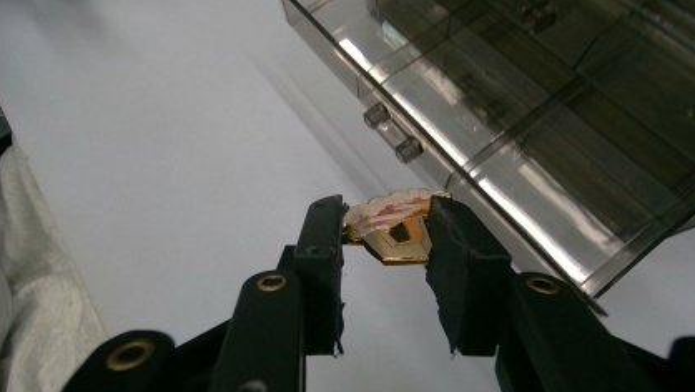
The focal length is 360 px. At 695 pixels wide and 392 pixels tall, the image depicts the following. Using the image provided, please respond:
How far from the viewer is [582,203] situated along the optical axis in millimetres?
206

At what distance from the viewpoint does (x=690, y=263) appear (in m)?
0.189

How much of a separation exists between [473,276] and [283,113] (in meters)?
0.202

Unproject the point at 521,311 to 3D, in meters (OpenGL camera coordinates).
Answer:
(0.030, -0.020, -0.063)

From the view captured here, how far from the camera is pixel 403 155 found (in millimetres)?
172

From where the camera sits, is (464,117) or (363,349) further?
(464,117)

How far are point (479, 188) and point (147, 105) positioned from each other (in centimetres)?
23.3

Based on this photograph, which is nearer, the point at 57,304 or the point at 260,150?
the point at 260,150

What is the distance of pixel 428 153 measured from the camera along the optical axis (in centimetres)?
16.9

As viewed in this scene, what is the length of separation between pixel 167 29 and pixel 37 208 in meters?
0.208

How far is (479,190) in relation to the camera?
152 mm

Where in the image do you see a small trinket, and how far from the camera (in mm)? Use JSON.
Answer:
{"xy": [396, 226], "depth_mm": 90}

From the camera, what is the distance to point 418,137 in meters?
0.169

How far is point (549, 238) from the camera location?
19.9 centimetres

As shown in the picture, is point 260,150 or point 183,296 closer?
point 183,296

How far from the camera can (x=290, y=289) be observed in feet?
0.216

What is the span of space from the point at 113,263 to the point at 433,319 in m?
0.186

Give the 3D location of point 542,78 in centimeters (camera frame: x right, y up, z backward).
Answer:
(9.9, 5.9, -18.2)
